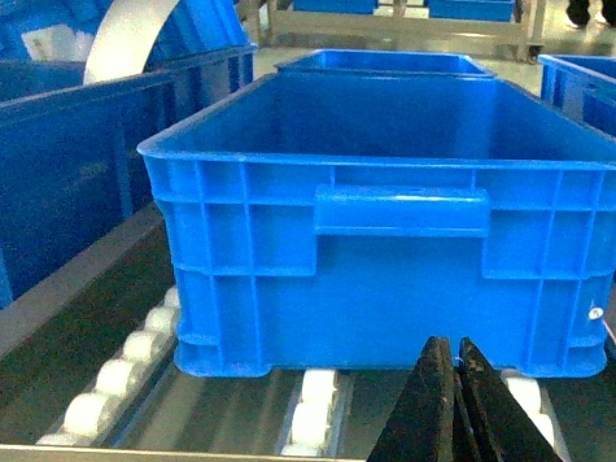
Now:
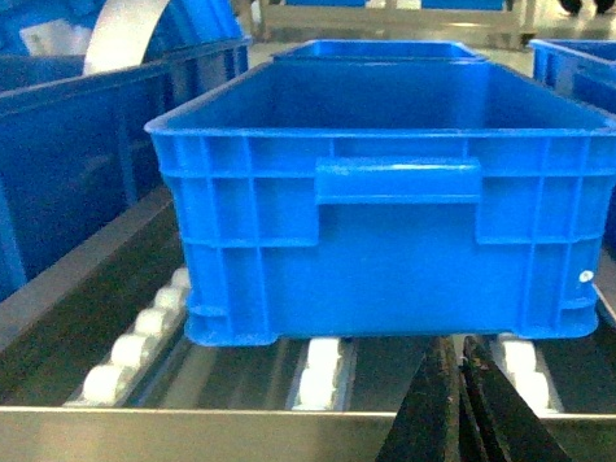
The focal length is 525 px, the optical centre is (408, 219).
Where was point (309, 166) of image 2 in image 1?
[308, 194]
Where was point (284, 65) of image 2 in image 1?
[288, 77]
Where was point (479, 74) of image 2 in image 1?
[487, 92]
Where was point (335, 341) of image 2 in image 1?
[331, 373]
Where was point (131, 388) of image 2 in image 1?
[115, 419]
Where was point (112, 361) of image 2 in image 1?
[97, 389]
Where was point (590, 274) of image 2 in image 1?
[600, 311]
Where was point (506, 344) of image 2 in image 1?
[510, 380]
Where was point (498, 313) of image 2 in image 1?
[503, 349]
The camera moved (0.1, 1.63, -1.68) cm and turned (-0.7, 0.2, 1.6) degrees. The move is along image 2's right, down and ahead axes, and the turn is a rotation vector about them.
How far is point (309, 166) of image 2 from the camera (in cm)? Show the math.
In image 1: (308, 194)
Lens distortion: small
With the camera's turn undone = (308, 194) rotated by (0.7, -0.2, -1.6) degrees = (305, 190)
Disparity in y = 190 - 166 = 24 px
Pixels from centre = 190 - 219 = -29 px
Depth = (focal length × move down - pixels from centre × move ahead) / disparity = (525 × 1.63 - (-29) × (-1.68)) / 24 = (855.75 - 48.72) / 24 = 807.03 / 24 = 33.6 cm
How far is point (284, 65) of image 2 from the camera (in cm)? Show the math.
In image 1: (288, 77)
Lens distortion: small
With the camera's turn undone = (288, 77) rotated by (0.7, -0.2, -1.6) degrees = (282, 73)
Disparity in y = 73 - 65 = 8 px, too small to triangulate
Depth ≈ 70.4 cm
